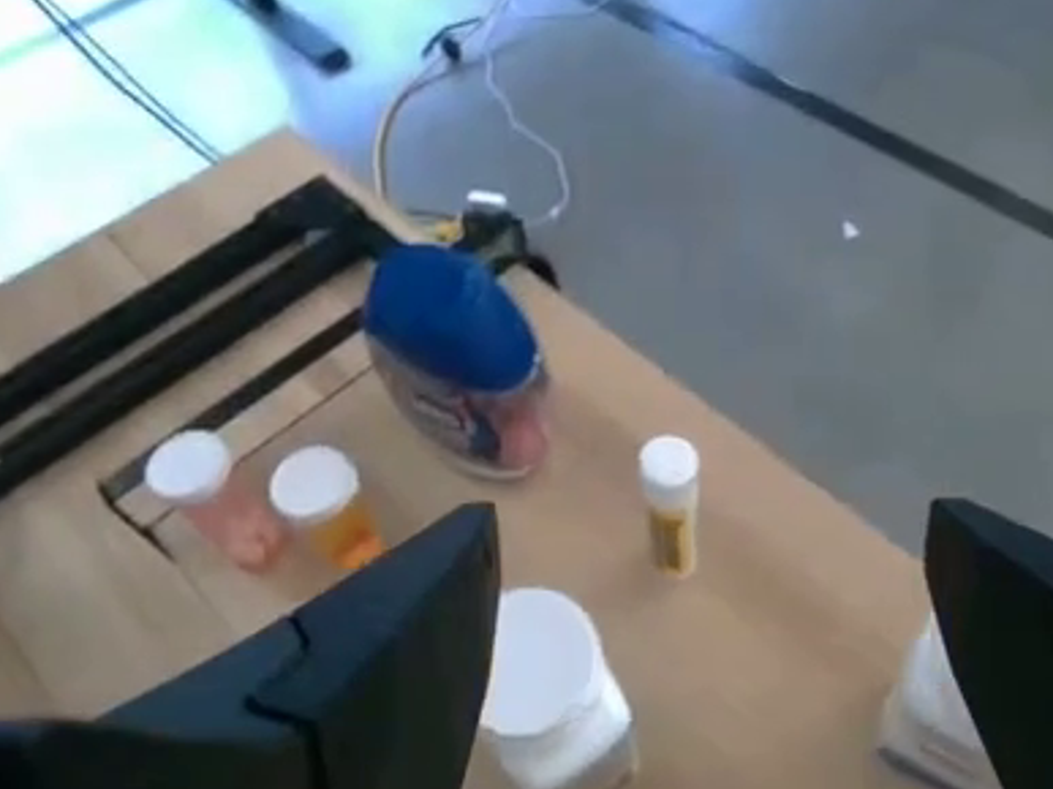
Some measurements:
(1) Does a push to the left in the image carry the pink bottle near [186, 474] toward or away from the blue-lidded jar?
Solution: away from
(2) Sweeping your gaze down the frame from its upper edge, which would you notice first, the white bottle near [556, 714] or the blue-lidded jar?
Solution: the blue-lidded jar
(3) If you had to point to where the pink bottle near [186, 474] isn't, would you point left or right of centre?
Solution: right
